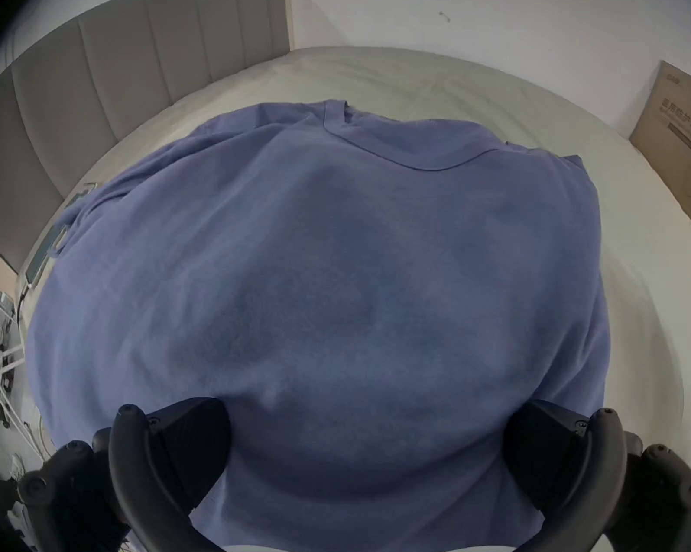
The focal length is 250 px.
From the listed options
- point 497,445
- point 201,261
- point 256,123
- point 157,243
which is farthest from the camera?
point 256,123

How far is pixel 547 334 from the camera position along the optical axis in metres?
0.077

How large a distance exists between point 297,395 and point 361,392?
0.89 inches

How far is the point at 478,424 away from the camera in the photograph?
6.8 centimetres

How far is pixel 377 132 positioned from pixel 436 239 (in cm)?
10.5

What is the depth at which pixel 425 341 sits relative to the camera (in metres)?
0.085

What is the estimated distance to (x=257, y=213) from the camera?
0.109m

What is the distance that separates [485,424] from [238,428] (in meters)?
0.091

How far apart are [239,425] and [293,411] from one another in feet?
0.076

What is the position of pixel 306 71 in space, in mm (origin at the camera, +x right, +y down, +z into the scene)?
(-82, -378, 352)

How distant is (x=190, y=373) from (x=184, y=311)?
29 millimetres

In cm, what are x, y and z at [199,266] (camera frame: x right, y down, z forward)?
(-7.0, -0.5, 10.5)

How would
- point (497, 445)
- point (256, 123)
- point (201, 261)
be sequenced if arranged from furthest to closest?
point (256, 123) > point (201, 261) > point (497, 445)

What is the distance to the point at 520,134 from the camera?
0.657 feet

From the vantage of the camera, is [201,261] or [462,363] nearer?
[462,363]

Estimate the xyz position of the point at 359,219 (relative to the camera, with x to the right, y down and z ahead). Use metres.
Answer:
(0.006, -0.026, 0.111)

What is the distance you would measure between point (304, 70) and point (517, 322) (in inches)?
20.29

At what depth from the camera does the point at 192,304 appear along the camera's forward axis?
98mm

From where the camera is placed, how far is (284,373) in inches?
3.20

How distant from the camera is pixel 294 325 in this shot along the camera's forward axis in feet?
0.305

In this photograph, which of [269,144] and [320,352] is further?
[269,144]

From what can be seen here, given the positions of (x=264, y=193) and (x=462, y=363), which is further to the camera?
(x=264, y=193)

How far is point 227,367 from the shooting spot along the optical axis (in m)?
0.086
